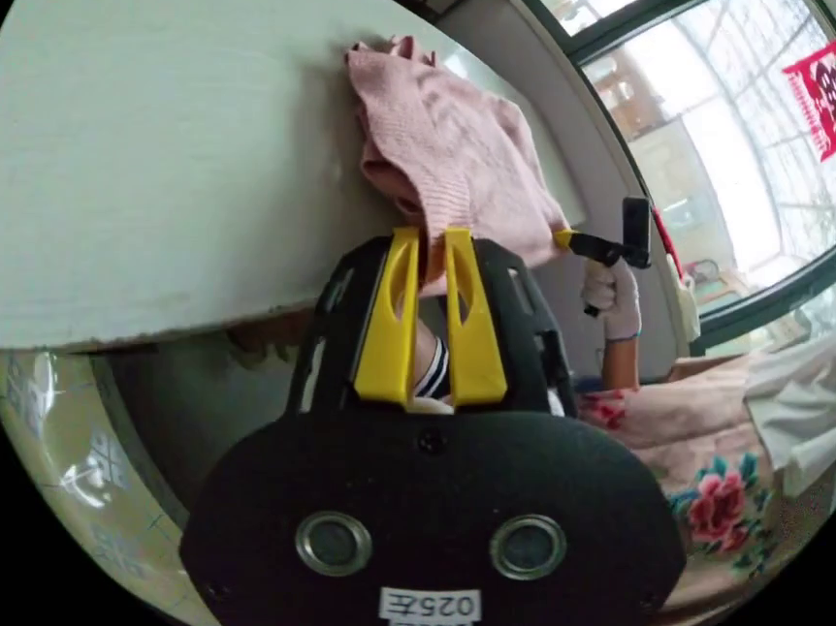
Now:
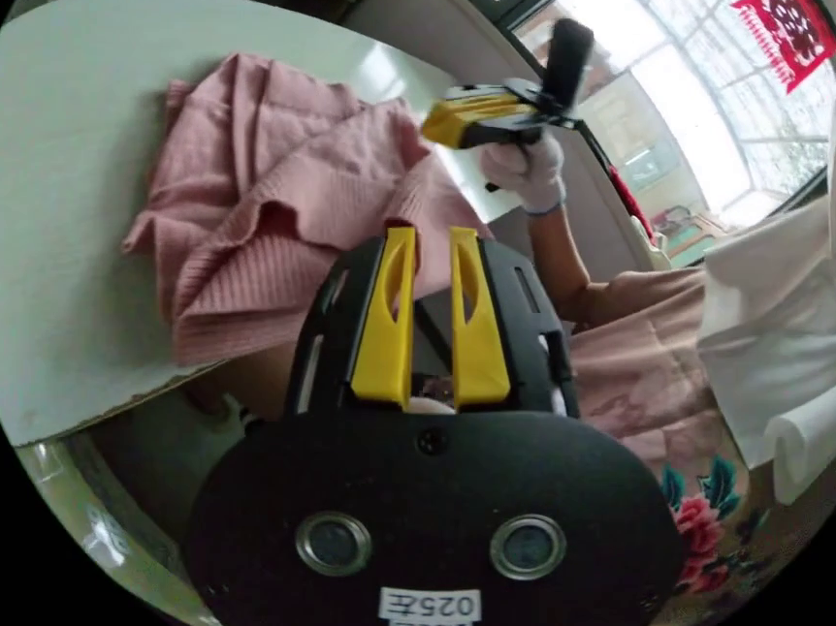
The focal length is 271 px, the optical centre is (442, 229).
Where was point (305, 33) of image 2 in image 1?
[430, 37]
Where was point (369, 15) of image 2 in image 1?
[454, 29]
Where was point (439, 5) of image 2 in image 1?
[522, 32]
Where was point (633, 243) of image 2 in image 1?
[663, 278]
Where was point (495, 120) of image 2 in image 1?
moved
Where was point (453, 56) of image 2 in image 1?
[528, 81]
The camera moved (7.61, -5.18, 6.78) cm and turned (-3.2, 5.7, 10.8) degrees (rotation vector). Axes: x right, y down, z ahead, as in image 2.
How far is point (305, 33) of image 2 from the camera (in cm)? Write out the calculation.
In image 1: (430, 37)
Lens distortion: too large to triangulate
Estimated depth: about 29.7 cm
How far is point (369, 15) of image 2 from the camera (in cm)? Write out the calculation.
In image 1: (454, 29)
Lens distortion: too large to triangulate
Estimated depth: about 85.1 cm
